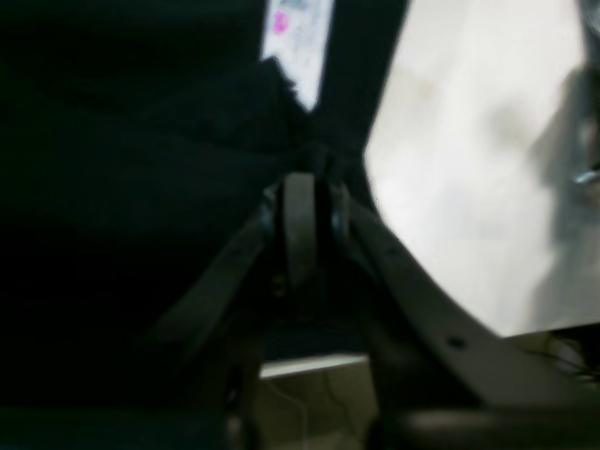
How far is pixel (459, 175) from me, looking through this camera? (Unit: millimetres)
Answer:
~239 millimetres
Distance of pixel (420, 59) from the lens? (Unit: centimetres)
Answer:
~23.3 centimetres
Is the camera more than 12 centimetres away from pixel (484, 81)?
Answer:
yes
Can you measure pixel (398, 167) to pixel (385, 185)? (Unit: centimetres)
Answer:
~1.6 centimetres
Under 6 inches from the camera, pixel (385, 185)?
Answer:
no
